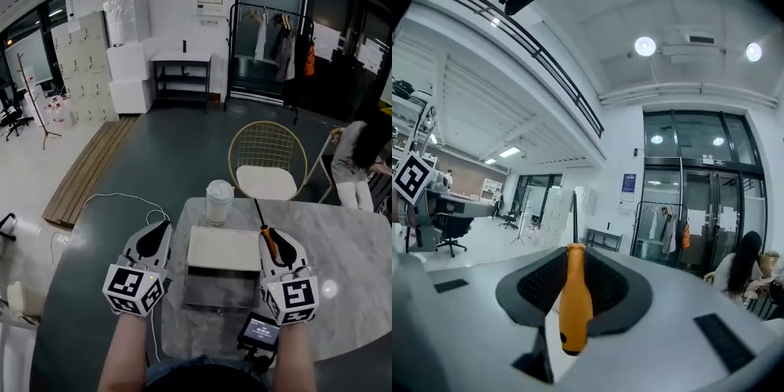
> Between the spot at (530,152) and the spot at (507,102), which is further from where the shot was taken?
the spot at (530,152)
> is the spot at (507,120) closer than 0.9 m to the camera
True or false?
false
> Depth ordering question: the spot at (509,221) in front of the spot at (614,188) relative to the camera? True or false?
false
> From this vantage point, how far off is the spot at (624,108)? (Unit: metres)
3.08 m
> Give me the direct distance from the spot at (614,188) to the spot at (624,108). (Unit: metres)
2.65 m
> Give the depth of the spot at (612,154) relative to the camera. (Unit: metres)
2.96 m
